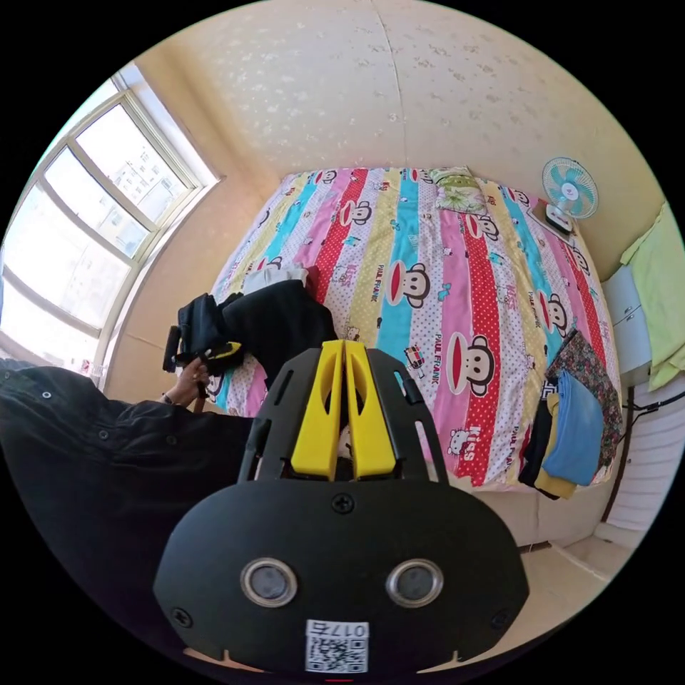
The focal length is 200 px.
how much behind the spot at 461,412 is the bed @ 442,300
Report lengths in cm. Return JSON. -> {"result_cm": 12.0}
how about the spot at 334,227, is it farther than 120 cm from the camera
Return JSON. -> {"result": false}
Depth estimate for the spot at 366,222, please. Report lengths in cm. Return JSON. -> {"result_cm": 80.9}
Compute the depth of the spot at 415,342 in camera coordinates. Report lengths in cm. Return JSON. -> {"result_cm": 59.7}
